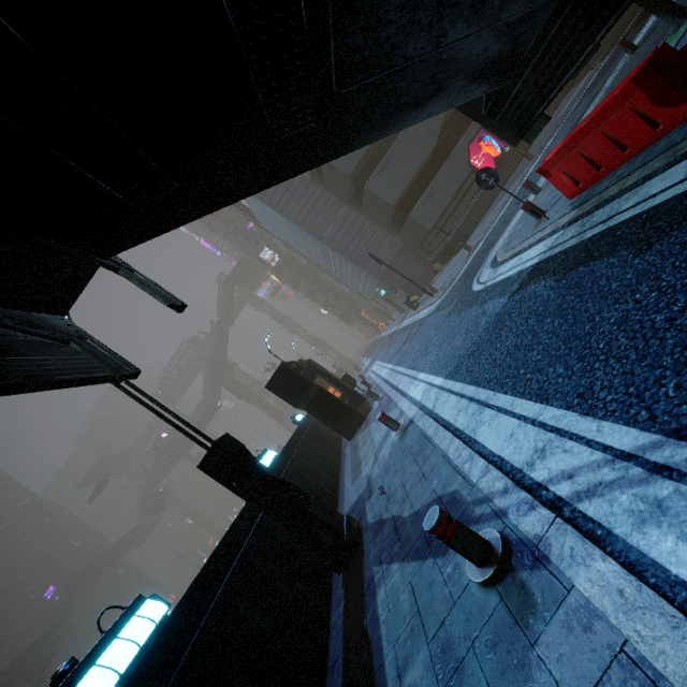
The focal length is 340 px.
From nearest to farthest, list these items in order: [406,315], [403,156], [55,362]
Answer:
1. [55,362]
2. [403,156]
3. [406,315]

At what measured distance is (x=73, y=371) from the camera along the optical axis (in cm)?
445

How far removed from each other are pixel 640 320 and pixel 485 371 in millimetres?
2568

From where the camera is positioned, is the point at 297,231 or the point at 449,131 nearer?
the point at 449,131

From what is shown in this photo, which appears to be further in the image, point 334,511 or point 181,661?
point 334,511

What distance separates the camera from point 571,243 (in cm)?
562

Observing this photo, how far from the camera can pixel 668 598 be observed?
1729mm

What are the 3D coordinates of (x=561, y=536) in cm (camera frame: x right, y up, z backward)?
(155, -137, -244)

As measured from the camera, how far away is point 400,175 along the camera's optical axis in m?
19.3

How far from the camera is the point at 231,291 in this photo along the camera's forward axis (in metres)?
63.8

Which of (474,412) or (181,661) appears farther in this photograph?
(474,412)

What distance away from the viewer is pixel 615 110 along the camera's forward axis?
502cm

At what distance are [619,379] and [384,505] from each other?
4262mm

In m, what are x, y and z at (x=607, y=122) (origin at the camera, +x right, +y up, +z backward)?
(4.02, 3.37, -5.24)

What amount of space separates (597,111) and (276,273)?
5046cm

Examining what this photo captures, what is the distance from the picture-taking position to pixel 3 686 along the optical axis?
3366cm

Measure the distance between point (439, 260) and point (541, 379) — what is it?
1930 centimetres

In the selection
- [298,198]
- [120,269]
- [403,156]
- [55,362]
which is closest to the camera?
[55,362]

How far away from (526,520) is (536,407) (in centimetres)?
130

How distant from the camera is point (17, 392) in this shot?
3.64 metres

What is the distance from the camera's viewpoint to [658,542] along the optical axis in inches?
75.7

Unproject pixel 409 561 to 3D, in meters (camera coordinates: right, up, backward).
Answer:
(0.79, -2.60, -4.09)

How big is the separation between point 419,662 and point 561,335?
3665mm
